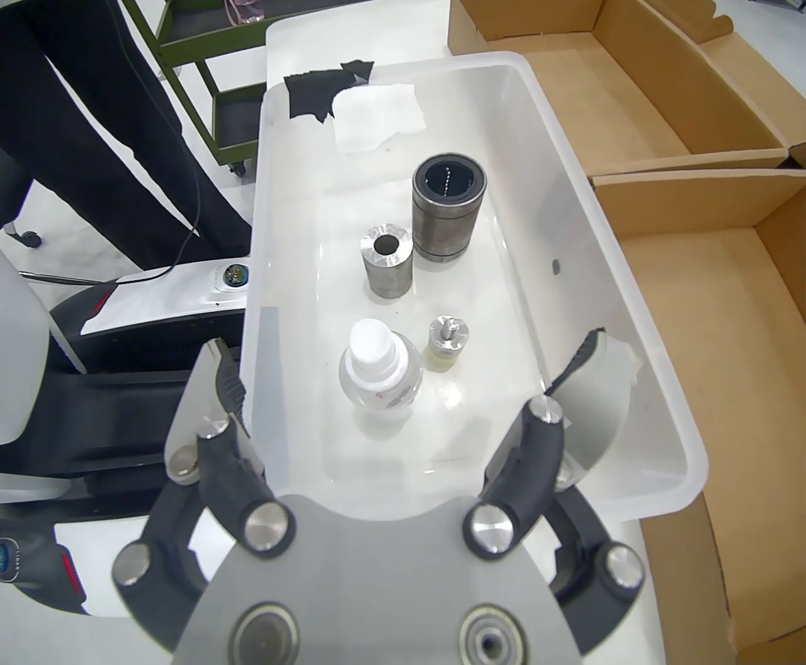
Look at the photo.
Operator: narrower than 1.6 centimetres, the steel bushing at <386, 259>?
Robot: Nope
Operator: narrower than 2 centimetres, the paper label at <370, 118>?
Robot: Nope
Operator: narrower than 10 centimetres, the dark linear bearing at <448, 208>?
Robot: Yep
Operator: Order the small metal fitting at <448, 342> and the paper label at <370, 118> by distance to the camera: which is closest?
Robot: Looks like the small metal fitting.
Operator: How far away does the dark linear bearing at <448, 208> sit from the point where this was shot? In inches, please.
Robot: Depth: 7.9 inches.
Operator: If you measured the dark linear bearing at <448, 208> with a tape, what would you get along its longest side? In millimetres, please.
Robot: That's around 79 millimetres.
